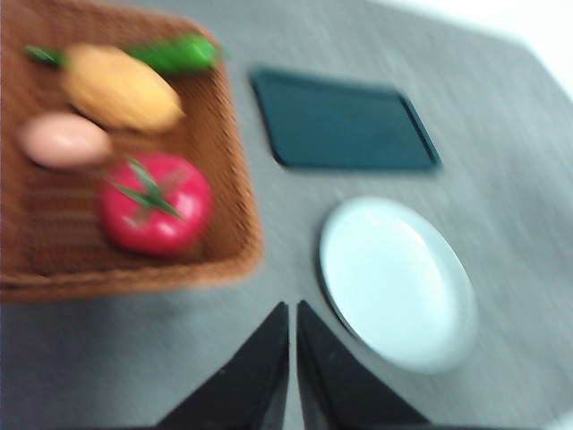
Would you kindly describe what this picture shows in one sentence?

A brown basket holding a tomato and other food-like items sits on a grey surface beside a dark rectangular tray and a pale round plate, with a black gripper at the bottom edge.

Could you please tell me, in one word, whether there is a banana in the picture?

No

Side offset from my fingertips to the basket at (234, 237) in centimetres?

4.9 cm left

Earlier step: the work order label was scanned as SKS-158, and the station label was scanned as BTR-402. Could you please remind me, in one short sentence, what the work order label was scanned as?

The work order label was scanned as SKS-158.

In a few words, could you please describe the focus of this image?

Soft and somewhat blurry.

